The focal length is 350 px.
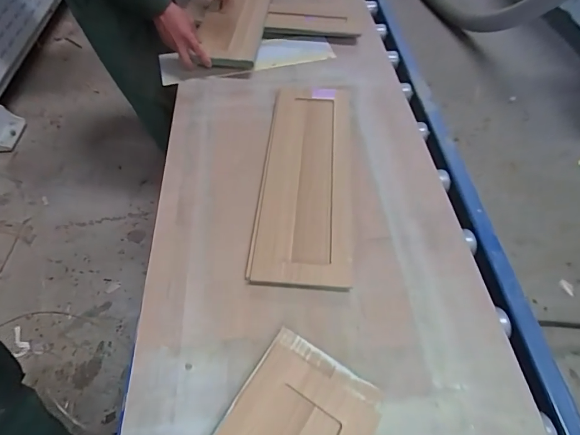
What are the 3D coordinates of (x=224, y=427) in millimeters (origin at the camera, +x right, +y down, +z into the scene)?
(-94, 298, 494)

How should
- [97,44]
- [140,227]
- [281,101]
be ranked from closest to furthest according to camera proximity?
[281,101] < [97,44] < [140,227]

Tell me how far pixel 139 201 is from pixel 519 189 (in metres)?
1.70

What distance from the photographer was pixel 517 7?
6.077 ft

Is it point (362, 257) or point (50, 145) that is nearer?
point (362, 257)

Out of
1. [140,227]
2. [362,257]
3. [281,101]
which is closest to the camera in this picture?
[362,257]

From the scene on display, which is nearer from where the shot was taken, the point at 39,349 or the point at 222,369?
the point at 222,369

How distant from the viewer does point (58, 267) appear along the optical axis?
1.32m

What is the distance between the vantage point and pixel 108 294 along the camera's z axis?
48.89 inches

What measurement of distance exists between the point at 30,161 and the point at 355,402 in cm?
179.9

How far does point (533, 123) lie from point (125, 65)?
192.1cm

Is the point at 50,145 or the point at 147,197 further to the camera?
the point at 50,145

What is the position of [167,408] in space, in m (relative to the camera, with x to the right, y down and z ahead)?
(-0.179, 0.281, 0.512)

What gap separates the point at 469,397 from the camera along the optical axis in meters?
0.52

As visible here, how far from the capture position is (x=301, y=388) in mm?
510

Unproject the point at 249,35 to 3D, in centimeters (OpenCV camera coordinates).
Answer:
(-12.6, -56.2, 107.3)

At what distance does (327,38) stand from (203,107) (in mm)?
465

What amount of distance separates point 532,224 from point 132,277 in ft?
5.30

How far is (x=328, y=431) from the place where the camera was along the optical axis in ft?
1.58

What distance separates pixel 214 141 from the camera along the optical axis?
2.794ft

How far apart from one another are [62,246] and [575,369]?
187.1 centimetres

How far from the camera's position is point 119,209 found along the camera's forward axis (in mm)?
1487

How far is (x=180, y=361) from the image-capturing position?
54.8 cm
